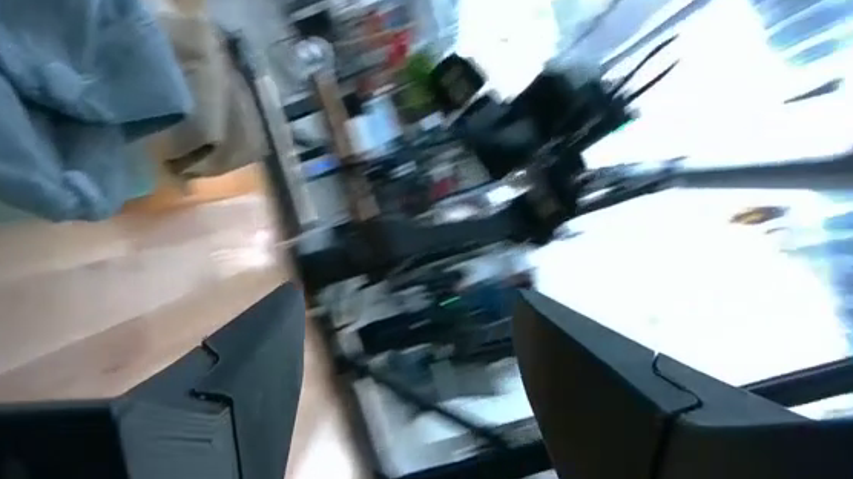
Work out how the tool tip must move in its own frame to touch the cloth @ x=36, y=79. Left by 0.149 m; up by 0.044 m; forward by 0.107 m
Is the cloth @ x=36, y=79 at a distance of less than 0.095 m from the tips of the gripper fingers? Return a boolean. False
